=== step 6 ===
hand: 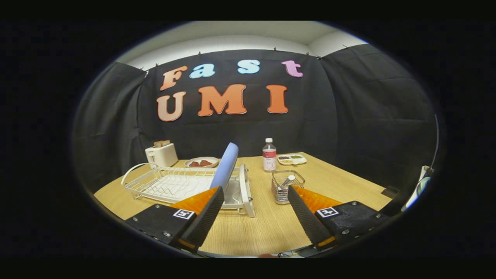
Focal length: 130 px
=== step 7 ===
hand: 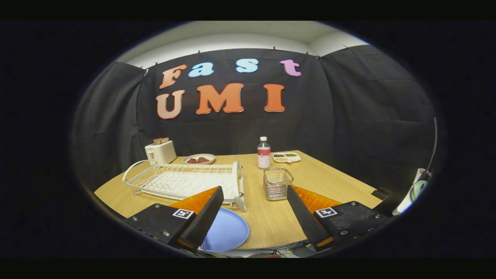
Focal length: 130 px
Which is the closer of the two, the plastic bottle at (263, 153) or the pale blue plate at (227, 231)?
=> The pale blue plate, I think.
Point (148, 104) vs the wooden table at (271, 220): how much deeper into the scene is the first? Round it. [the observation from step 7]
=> Depth difference is 0.48 m.
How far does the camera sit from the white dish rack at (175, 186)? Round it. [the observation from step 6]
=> About 0.40 m from the camera.
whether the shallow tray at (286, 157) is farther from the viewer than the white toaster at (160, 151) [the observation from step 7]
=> Yes
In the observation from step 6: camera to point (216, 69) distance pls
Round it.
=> Its depth is about 0.74 m.
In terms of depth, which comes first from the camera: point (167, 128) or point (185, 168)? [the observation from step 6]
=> Going with point (185, 168).
